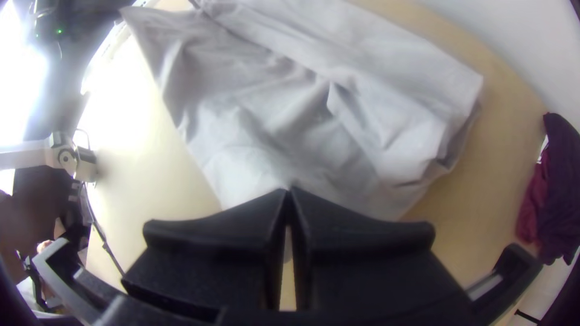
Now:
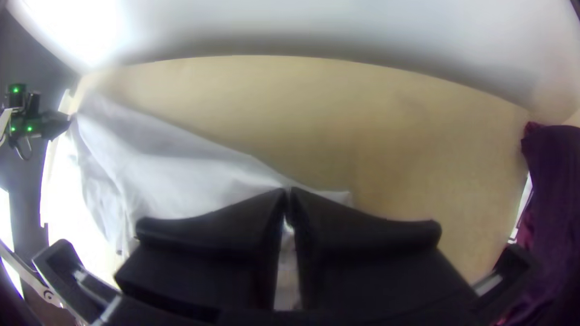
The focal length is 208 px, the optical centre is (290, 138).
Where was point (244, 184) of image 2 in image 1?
[435, 58]
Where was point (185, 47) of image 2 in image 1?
out of view
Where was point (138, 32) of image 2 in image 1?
out of view
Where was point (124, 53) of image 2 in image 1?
out of view
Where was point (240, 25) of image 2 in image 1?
out of view
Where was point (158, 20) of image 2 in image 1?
out of view
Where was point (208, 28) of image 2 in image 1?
out of view
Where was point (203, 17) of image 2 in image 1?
out of view
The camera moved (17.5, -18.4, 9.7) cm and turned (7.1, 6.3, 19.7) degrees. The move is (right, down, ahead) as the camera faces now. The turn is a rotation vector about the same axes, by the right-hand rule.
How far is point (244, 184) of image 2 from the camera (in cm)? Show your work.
Match in image 1: (435, 58)
Lens distortion: too large to triangulate
Estimated depth ≈ 17.0 cm
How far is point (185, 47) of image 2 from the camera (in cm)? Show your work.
Match in image 1: out of view, so can't triangulate
Estimated depth ≈ 40.5 cm
